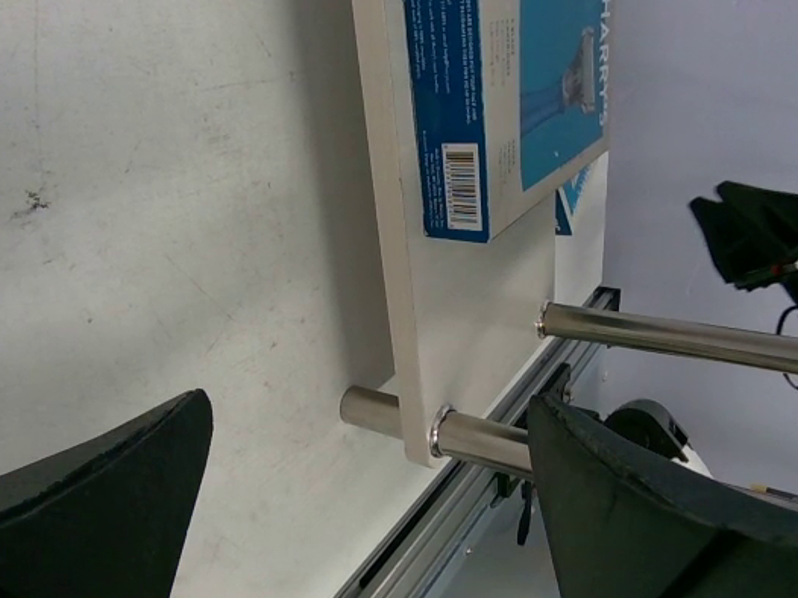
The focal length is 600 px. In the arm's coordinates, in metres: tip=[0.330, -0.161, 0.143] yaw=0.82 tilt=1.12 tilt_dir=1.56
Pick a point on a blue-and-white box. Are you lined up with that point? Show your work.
Blue-and-white box: pixel (507, 38)
Where the gripper would land, going straight down: (88, 332)
Gap right in the picture ≈ 0.139 m
Gap up in the picture ≈ 0.115 m
Picture right, in the arm's axes = (cos(yaw), sin(yaw)) = (cos(0.82), sin(0.82)) = (0.682, 0.731)
Picture up, in the arm's axes = (-sin(yaw), cos(yaw)) = (-0.731, 0.682)
Move = gap right * picture right + gap up * picture up = 0.139 * (0.682, 0.731) + 0.115 * (-0.731, 0.682) = (0.011, 0.180) m
Goal = tip + move = (0.330, -0.161) + (0.011, 0.180) = (0.341, 0.019) m
Distance to move = sqrt(0.011^2 + 0.180^2) = 0.180 m
Lined up (within 0.02 m)? 0.180 >= 0.02, so no
